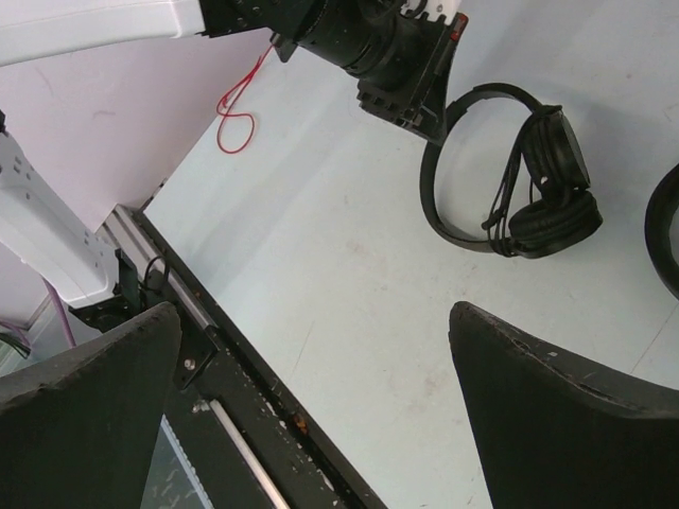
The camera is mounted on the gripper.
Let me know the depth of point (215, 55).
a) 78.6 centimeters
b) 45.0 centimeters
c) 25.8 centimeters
a
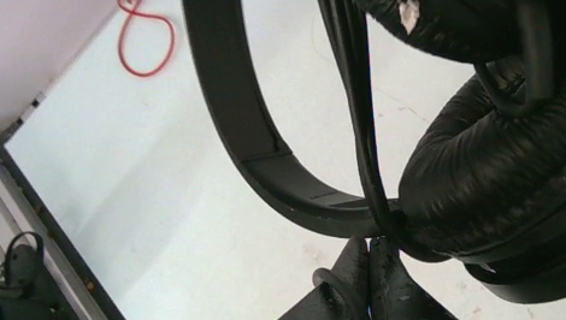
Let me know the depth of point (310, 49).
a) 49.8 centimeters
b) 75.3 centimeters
a
